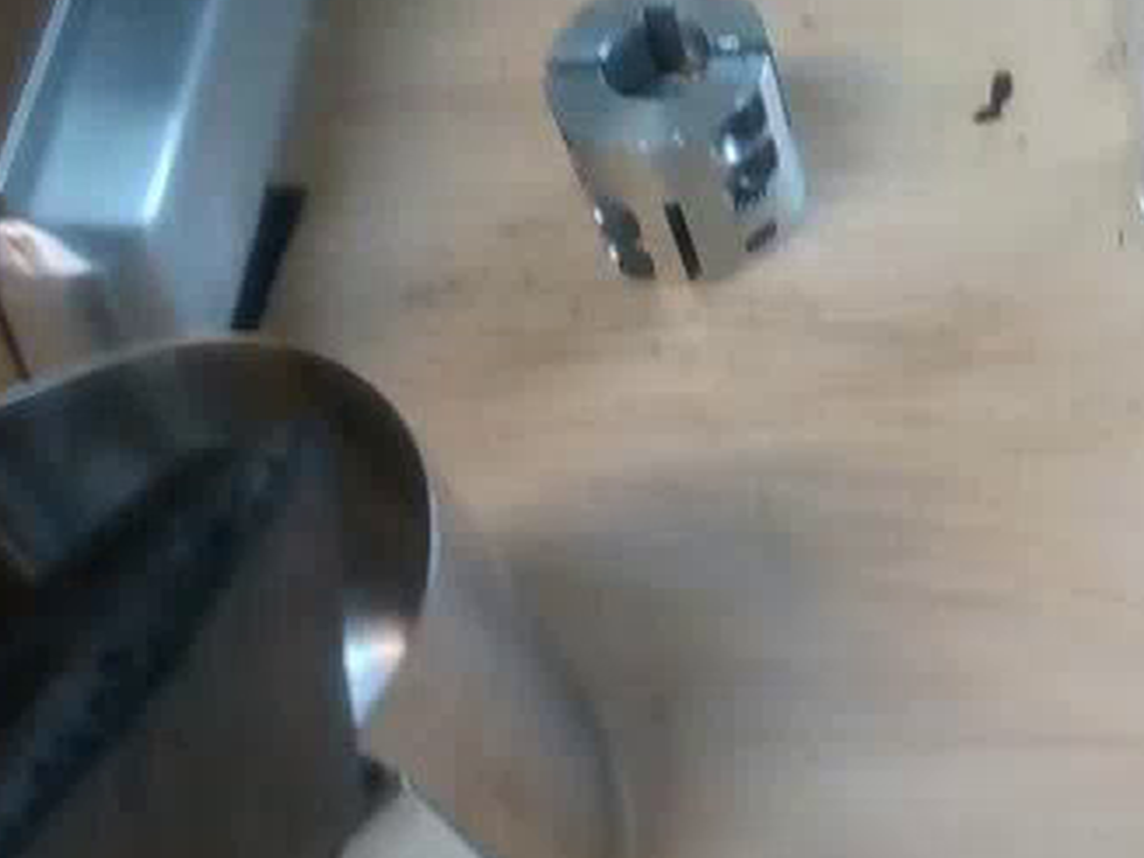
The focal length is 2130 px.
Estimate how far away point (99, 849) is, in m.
0.077
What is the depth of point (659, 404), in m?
0.375
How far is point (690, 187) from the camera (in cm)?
37.1
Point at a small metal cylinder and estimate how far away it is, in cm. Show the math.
Pixel: (662, 85)
Opposite edges: (573, 164), (783, 94)
Size in pixels = √((783 − 573)² + (164 − 94)²) = 221 px
Actual size ≈ 3.8 cm
Depth = focal length × actual size ÷ size in pixels = 2130 × 3.8 ÷ 221 = 36.6 cm
